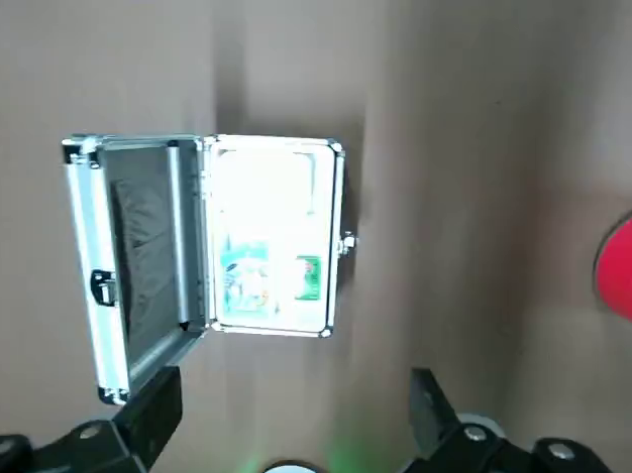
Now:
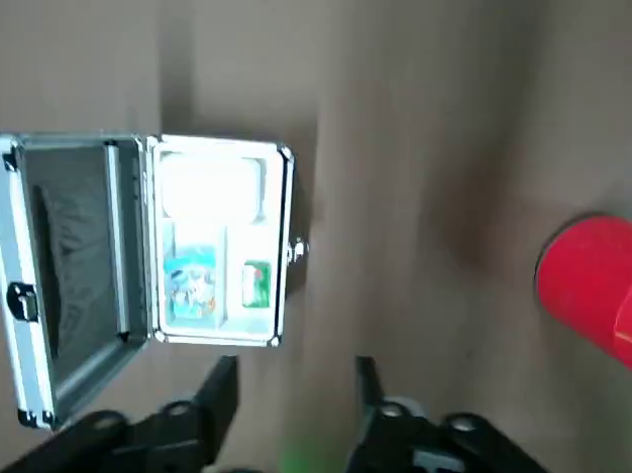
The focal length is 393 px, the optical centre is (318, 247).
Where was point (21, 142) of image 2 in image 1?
[103, 142]
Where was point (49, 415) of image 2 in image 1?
[125, 393]
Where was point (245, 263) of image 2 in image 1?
[297, 257]
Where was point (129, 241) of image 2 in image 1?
[189, 235]
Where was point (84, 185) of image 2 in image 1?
[150, 182]
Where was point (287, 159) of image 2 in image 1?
[337, 154]
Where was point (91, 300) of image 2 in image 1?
[156, 290]
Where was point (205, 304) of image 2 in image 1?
[258, 296]
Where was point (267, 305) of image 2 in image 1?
[317, 297]
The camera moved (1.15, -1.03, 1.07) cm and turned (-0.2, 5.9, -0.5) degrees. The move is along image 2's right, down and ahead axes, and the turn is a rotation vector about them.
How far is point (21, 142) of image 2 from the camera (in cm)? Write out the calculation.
Match in image 1: (103, 142)
Lens distortion: small
With the camera's turn undone = (103, 142) rotated by (0.2, -5.9, 0.5) degrees = (48, 131)
Disparity in x = 48 - 21 = 27 px
Pixels from centre = 48 - 318 = -270 px
Depth = (focal length · move right - pixels from centre · move ahead) / disparity = (393 · 1.15 - (-270) · 1.07) / 27 = (451.95 - (-288.9)) / 27 = 740.85 / 27 = 27.4 cm
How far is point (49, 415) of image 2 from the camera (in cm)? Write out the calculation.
Match in image 1: (125, 393)
Lens distortion: small
With the camera's turn undone = (125, 393) rotated by (0.2, -5.9, 0.5) degrees = (71, 398)
Disparity in x = 71 - 49 = 22 px
Pixels from centre = 71 - 318 = -247 px
Depth = (focal length · move right - pixels from centre · move ahead) / disparity = (393 · 1.15 - (-247) · 1.07) / 22 = (451.95 - (-264.29)) / 22 = 716.24 / 22 = 32.6 cm
